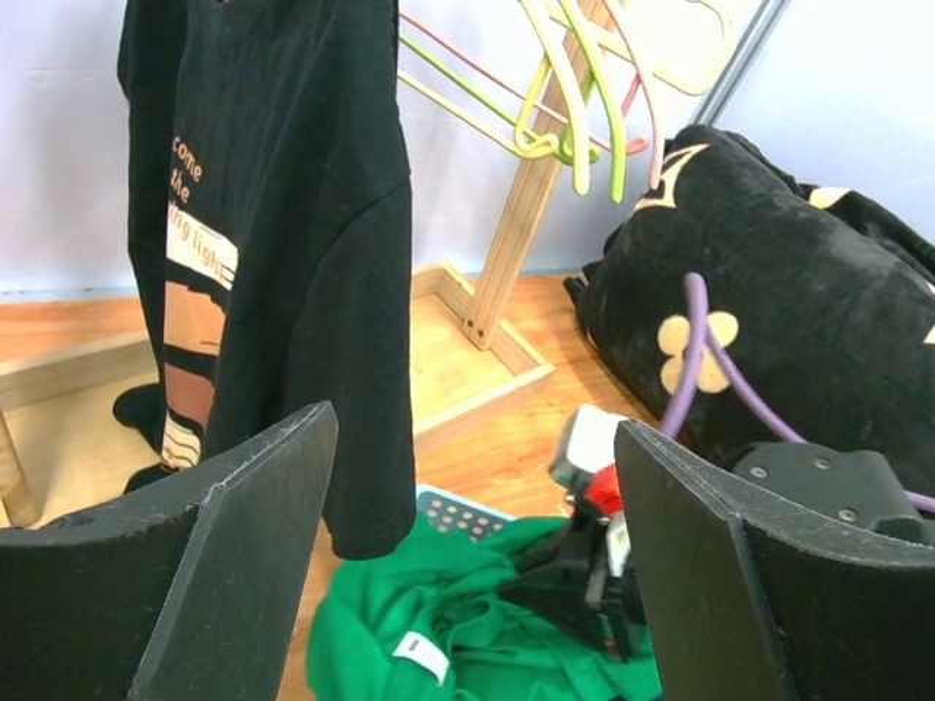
The t-shirt at [287, 254] gets reached by a sideways scan starting at the image centre if the scan goes which way, left or right? -> left
If the photo were flipped horizontally, which side would the t-shirt at [287, 254] be on, right or left? -> right
